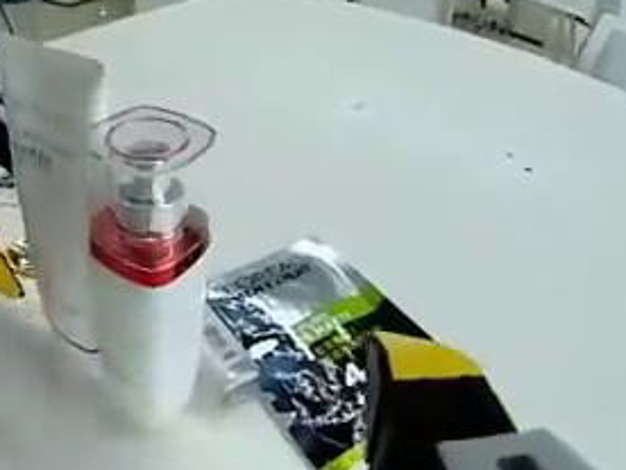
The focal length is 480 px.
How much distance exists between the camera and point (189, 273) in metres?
0.169

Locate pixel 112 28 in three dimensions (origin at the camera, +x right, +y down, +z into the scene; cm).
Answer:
(-32.6, -34.5, 69.2)

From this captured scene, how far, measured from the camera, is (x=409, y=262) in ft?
1.230

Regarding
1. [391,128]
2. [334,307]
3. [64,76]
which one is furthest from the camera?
[391,128]

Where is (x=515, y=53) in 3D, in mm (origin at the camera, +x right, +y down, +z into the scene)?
(472, -352, 935)

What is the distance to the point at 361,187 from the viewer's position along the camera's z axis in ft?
1.452

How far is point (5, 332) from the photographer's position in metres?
0.247

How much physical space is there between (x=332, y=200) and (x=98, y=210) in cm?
27.2

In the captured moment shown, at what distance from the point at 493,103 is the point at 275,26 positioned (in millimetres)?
416

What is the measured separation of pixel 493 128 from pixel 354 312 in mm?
394

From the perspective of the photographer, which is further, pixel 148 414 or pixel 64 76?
pixel 148 414

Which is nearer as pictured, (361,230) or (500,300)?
(500,300)

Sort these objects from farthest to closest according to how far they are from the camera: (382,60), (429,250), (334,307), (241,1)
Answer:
1. (241,1)
2. (382,60)
3. (429,250)
4. (334,307)

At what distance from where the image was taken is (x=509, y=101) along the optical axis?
27.12 inches

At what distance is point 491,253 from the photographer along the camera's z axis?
15.70 inches

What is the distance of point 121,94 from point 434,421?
0.531 metres

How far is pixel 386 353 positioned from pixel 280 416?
0.161m

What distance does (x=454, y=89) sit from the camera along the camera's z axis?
2.239ft

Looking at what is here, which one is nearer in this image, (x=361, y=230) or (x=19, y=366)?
(x=19, y=366)

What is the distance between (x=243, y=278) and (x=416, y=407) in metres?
0.244

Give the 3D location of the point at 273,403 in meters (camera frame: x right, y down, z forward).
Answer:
(-0.016, 0.095, 0.260)

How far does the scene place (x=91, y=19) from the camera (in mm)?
2804

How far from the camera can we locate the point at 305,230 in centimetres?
38.2
